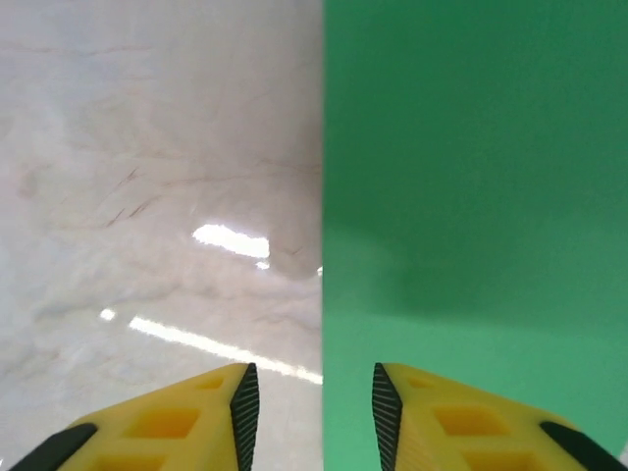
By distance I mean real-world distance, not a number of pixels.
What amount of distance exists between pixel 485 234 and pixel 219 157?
0.07 metres

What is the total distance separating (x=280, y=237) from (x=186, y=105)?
0.04m

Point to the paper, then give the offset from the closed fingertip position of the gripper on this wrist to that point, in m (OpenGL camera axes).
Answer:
(471, 196), offset (0.038, 0.045, 0.000)

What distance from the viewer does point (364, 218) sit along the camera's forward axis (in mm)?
101

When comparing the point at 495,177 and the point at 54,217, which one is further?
the point at 54,217

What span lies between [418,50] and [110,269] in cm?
10.9

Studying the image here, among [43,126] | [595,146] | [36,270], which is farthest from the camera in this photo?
[36,270]

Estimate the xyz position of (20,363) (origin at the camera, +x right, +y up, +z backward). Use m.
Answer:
(-0.117, -0.051, -0.155)

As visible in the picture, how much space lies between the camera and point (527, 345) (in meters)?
0.11

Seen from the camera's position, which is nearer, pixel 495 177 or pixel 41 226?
pixel 495 177

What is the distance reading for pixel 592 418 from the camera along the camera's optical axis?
0.12 metres

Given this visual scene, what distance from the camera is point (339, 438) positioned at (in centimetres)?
14.0

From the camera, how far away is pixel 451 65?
8.1 cm

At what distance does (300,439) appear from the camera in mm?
145

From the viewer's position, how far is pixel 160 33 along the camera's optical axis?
3.51 inches

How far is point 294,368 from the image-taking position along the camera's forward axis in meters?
0.13

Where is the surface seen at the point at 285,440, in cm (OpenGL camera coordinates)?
(-0.9, -7.8, -14.7)

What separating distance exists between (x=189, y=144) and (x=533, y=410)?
0.10 meters
